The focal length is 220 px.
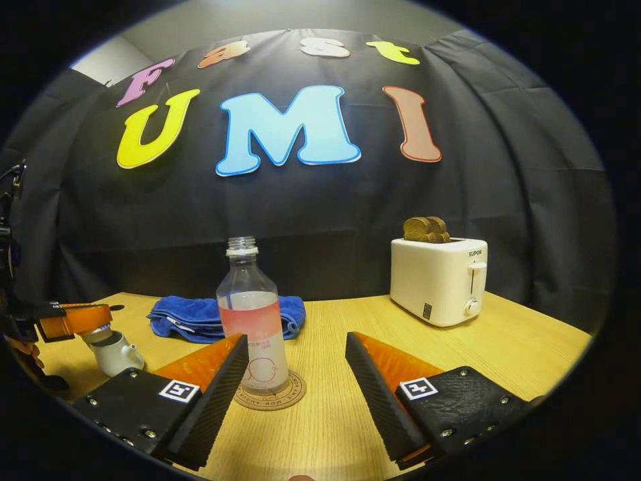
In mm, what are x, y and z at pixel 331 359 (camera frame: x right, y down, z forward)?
(21, 192, 267)

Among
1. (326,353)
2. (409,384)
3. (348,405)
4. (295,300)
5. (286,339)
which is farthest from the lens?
(295,300)

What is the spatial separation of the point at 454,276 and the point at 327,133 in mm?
457

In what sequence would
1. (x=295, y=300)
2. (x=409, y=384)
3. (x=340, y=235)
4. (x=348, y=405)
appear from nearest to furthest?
(x=409, y=384) < (x=348, y=405) < (x=295, y=300) < (x=340, y=235)

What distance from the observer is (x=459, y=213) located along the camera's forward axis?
51.9 centimetres

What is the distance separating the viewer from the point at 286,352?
29.3cm

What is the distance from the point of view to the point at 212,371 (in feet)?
0.27

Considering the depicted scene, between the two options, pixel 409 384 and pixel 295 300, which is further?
pixel 295 300

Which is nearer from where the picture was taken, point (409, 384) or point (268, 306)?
point (409, 384)

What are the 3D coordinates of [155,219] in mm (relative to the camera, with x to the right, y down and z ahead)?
(-460, -72, 475)

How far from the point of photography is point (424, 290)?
343 mm

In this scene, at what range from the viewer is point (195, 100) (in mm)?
473

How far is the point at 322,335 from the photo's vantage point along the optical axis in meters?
0.34

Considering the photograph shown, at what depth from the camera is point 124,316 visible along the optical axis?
0.34 meters

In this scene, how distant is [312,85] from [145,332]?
83.9 centimetres

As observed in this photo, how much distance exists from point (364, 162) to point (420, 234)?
246mm

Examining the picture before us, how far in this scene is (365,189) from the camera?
0.50 metres

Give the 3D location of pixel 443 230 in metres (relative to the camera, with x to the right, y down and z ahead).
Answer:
(0.235, -0.023, 0.362)

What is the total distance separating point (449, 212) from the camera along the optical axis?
0.52 meters

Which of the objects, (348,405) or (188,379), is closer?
(188,379)

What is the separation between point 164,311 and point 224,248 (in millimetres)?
231

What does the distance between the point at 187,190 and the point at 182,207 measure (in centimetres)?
5.3

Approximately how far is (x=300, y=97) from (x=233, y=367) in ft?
2.20
